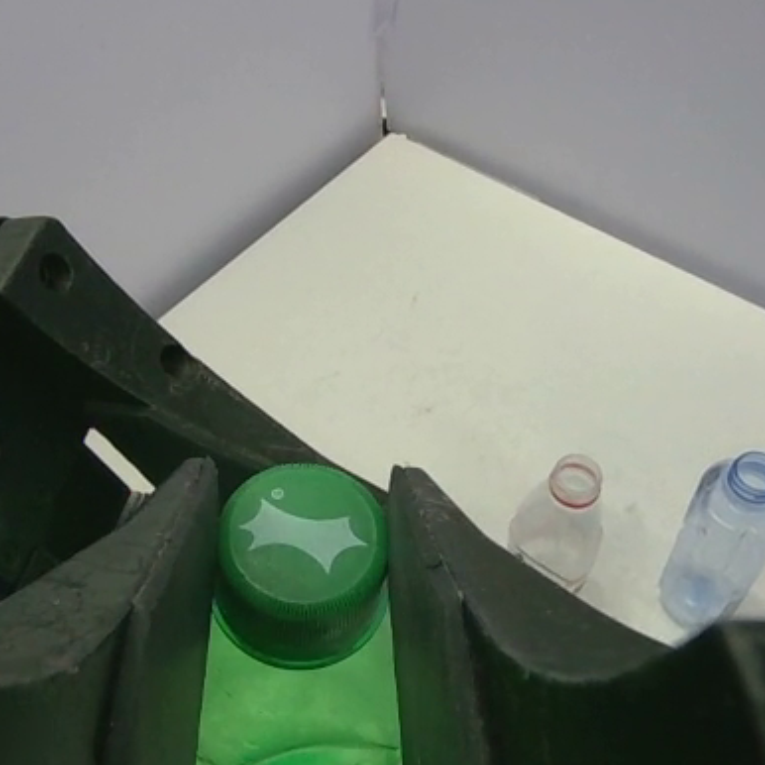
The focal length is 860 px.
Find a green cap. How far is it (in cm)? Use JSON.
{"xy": [302, 528], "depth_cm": 14.2}
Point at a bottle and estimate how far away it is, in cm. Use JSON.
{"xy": [740, 512], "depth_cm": 51.6}
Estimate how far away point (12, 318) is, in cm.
16.7
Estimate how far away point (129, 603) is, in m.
0.083
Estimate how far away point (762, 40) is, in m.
0.638
